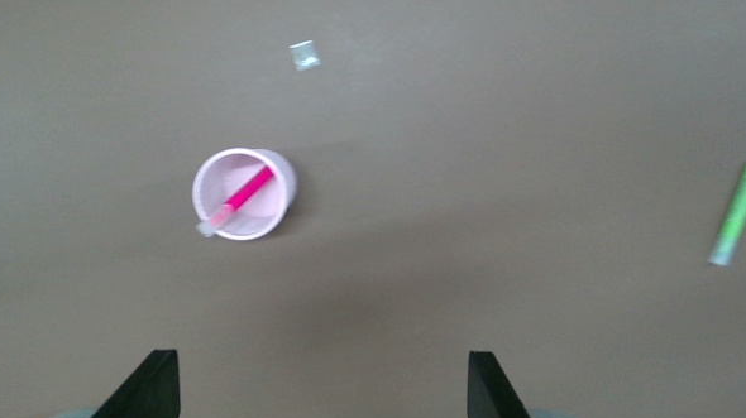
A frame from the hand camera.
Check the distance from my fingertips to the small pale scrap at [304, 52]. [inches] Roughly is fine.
The fingertips are 17 in from the small pale scrap at [304, 52].
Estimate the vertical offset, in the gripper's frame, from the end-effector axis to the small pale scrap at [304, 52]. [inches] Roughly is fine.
For the arm to point straight at the small pale scrap at [304, 52], its up/down shift in gripper coordinates is 7 in up.
